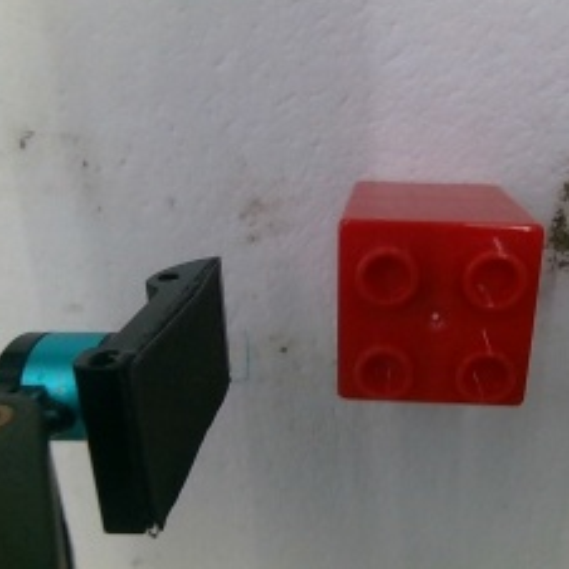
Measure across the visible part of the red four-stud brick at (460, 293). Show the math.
True span ≈ 3.2 cm
Edge pixels: (339, 290), (535, 296)
Apparent span = √((535 - 339)² + (296 - 290)²) = 196 px
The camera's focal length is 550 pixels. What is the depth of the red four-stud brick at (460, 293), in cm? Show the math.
Distance = focal length · true span / apparent span = 550 · 3.2 / 196 = 9.0 cm
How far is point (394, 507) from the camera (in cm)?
14.3
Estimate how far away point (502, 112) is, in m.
0.11
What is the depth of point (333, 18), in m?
0.11
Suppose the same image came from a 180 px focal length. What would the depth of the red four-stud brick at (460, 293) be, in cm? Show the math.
Distance = focal length · true span / apparent span = 180 · 3.2 / 196 = 2.9 cm
